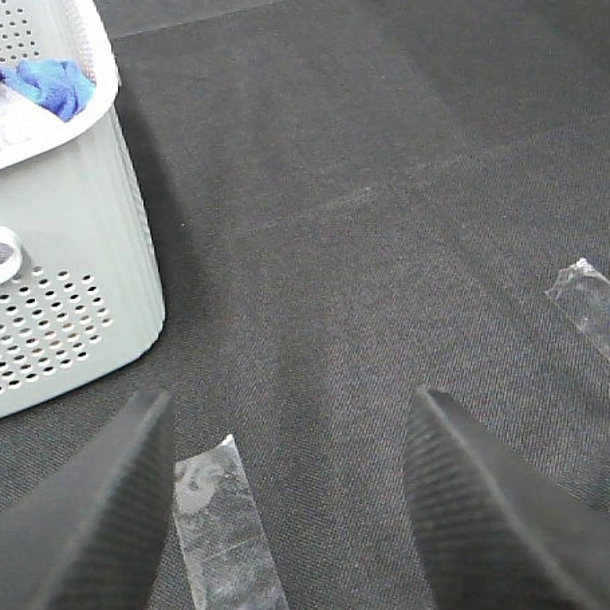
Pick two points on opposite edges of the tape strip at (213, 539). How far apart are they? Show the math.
Real size ≈ 4.4 cm
Edge pixels: (182, 550), (260, 525)
Apparent size = √((260 - 182)² + (550 - 525)²) = 82 px
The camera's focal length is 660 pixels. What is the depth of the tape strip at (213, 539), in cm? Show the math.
Depth = focal length · real size / apparent size = 660 · 4.4 / 82 = 35.4 cm
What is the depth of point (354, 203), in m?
0.532
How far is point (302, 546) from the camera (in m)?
0.362
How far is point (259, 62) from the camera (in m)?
0.670
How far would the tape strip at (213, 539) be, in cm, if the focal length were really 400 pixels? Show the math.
Depth = focal length · real size / apparent size = 400 · 4.4 / 82 = 21.5 cm
